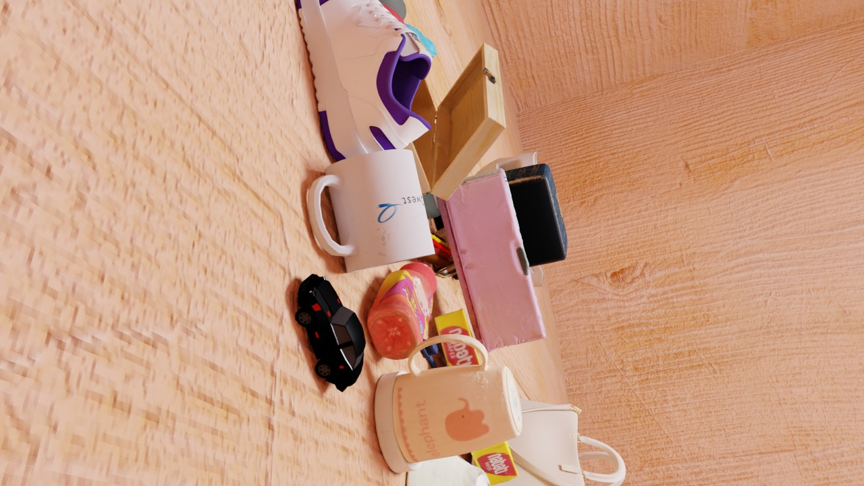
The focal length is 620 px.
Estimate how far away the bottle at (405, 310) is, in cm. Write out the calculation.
Edges: (412, 262), (392, 359)
Physical size ≈ 10.3 cm
Size in pixels = sqrt((412 - 392)^2 + (359 - 262)^2) = 99 px
Depth = focal length * physical size / size in pixels = 620 * 10.3 / 99 = 64.5 cm
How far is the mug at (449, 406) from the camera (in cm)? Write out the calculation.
Edges: (392, 403), (520, 404)
Physical size ≈ 11.8 cm
Size in pixels = sqrt((520 - 392)^2 + (404 - 403)^2) = 128 px
Depth = focal length * physical size / size in pixels = 620 * 11.8 / 128 = 57.2 cm
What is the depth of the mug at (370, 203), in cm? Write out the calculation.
Edges: (310, 224), (423, 198)
Physical size ≈ 10.5 cm
Size in pixels = sqrt((423 - 310)^2 + (224 - 198)^2) = 116 px
Depth = focal length * physical size / size in pixels = 620 * 10.5 / 116 = 56.1 cm
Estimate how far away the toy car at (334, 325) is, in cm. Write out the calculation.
Edges: (311, 275), (352, 385)
Physical size ≈ 9.0 cm
Size in pixels = sqrt((352 - 311)^2 + (385 - 275)^2) = 117 px
Depth = focal length * physical size / size in pixels = 620 * 9.0 / 117 = 47.7 cm
